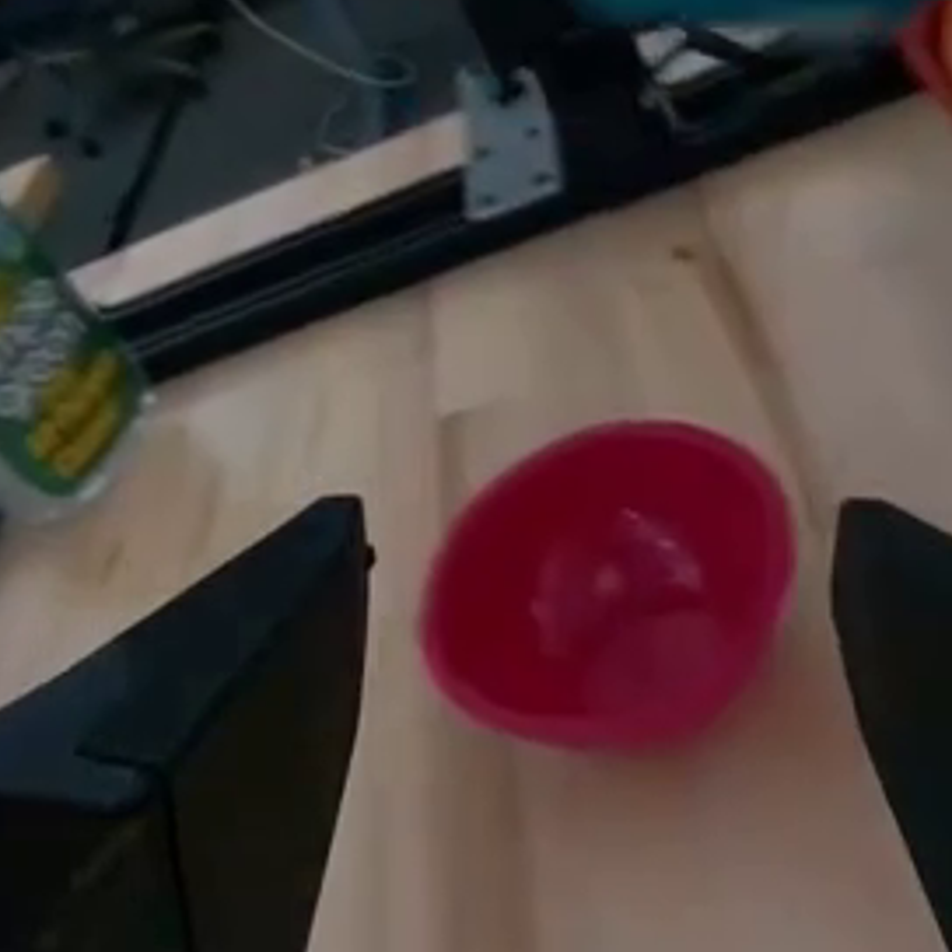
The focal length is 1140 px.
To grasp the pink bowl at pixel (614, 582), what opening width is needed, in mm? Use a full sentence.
The real-world width of the pink bowl at pixel (614, 582) is close to 111 millimetres.
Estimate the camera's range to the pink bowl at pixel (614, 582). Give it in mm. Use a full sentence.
Seen from the camera, the pink bowl at pixel (614, 582) lies at a depth of 377 millimetres.
